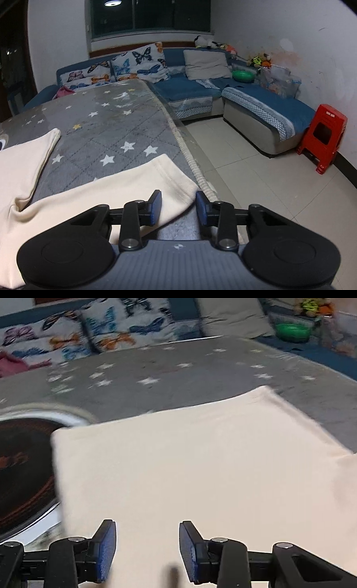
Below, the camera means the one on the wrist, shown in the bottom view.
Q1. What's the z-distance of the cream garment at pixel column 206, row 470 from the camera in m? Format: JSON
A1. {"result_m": 0.260}

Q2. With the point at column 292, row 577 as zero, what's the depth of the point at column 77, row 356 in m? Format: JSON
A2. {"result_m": 1.470}

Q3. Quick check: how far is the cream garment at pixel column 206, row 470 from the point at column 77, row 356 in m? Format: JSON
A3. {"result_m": 1.498}

